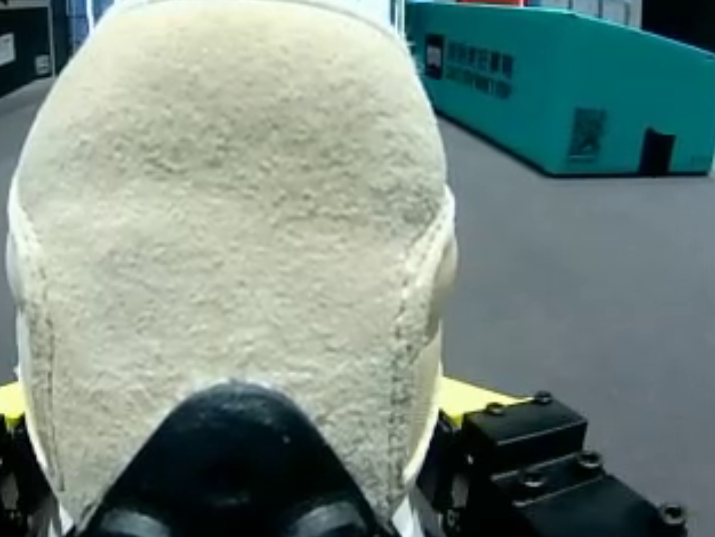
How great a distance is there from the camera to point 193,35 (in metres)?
0.057

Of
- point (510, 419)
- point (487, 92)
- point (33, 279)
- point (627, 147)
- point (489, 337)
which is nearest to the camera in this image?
point (33, 279)

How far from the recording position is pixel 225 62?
58 millimetres

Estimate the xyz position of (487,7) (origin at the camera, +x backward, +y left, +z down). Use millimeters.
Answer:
(-441, -150, -258)

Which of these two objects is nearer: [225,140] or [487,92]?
[225,140]

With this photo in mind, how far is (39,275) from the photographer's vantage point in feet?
0.187

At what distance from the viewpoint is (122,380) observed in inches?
2.29

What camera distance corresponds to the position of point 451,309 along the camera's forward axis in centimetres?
21.4

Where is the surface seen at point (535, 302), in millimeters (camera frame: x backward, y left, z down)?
(-224, -87, 18)

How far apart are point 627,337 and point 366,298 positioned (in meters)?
0.190

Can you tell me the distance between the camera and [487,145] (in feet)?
1.553

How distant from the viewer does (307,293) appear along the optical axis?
0.206 feet

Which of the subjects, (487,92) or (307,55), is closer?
(307,55)

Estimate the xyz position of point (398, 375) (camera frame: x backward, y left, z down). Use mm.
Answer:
(-68, -6, 15)

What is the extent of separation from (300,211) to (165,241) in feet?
0.059

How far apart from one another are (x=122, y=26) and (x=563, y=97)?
0.394m

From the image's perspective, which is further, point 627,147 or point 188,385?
point 627,147

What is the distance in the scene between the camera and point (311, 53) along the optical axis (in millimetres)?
61

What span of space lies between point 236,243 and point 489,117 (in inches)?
18.57

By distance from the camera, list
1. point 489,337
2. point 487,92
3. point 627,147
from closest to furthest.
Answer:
point 489,337 → point 627,147 → point 487,92

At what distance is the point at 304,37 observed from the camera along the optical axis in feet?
0.200

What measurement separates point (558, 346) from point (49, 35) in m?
2.879
